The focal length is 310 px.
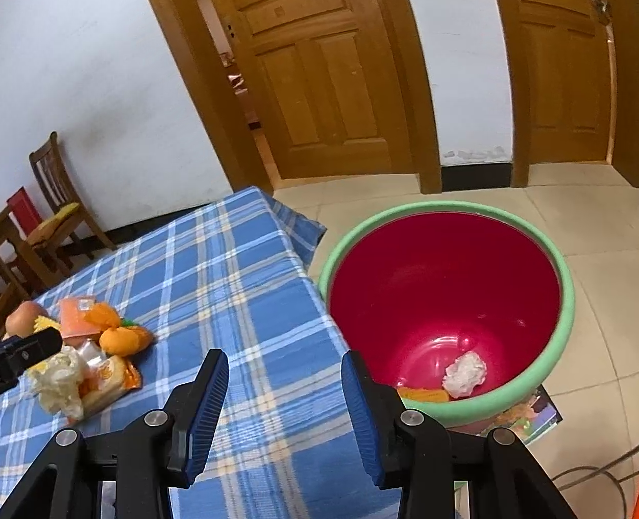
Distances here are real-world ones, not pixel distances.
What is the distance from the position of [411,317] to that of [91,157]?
1850 mm

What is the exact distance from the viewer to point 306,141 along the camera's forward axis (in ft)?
5.265

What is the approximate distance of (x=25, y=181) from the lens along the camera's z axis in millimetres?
1437

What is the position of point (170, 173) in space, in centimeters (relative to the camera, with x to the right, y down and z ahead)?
(-76.3, -45.9, 146.8)

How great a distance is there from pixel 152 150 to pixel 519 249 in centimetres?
160.9

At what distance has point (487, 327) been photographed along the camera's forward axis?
0.422m

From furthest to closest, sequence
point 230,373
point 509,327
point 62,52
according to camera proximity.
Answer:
point 62,52 > point 509,327 > point 230,373

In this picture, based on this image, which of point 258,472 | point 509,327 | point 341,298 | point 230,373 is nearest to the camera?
point 258,472

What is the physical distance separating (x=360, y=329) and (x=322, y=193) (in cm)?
126.8

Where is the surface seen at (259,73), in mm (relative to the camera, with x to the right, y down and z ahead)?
(-282, -960, 1398)

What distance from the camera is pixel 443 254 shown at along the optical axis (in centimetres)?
37.5

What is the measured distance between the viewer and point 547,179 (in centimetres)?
122.2

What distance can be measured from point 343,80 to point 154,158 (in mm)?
1018

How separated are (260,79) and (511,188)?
132.5 centimetres

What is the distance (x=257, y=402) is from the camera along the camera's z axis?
200 millimetres

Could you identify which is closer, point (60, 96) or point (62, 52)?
point (62, 52)

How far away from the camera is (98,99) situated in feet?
3.832

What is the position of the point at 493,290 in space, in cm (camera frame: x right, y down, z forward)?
(22.9, 3.7, 36.7)

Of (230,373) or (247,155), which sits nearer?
(230,373)

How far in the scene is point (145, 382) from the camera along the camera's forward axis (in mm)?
230

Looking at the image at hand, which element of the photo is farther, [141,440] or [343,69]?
[343,69]

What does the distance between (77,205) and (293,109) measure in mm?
1357

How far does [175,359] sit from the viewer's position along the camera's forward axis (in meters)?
0.244
